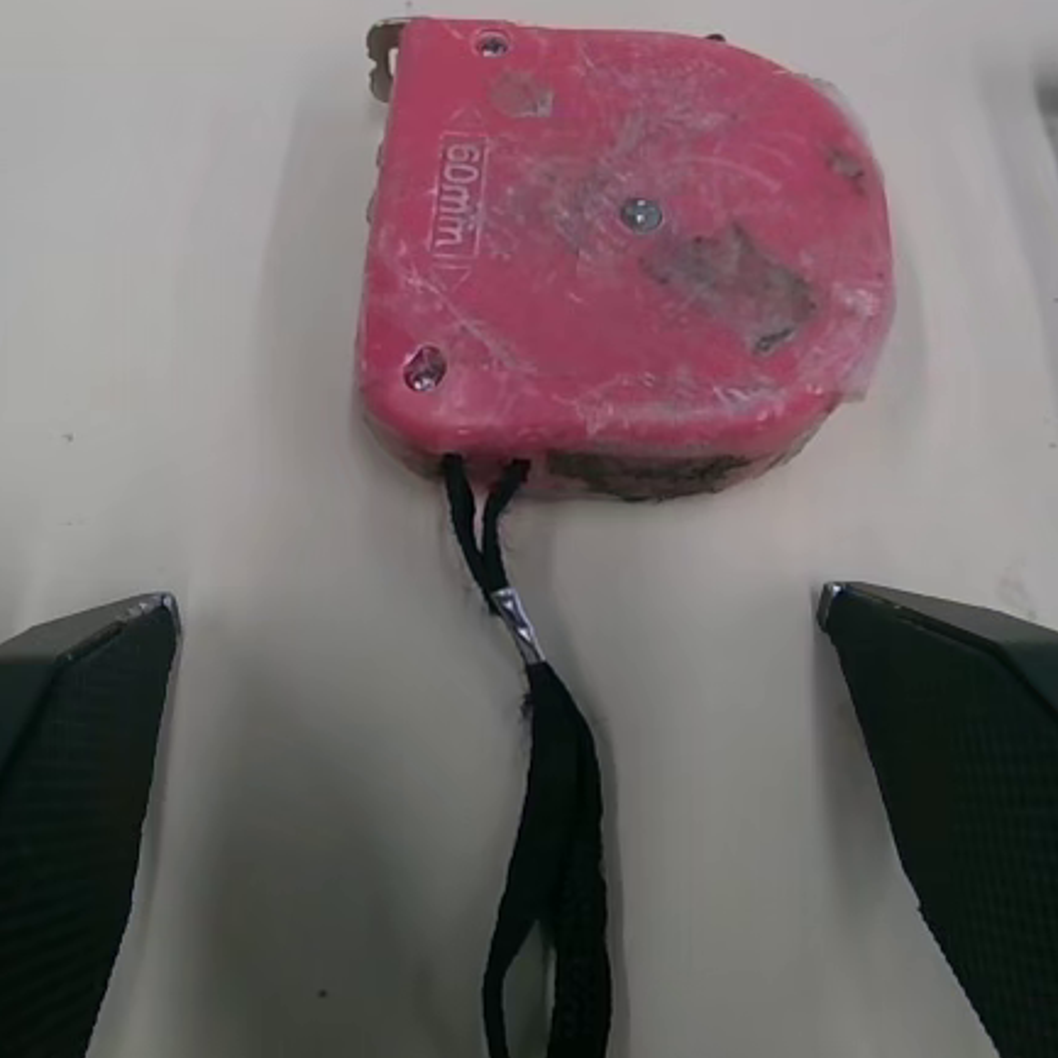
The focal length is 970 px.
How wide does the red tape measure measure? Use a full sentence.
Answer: The physical width of the red tape measure comes out to 5.7 centimetres.
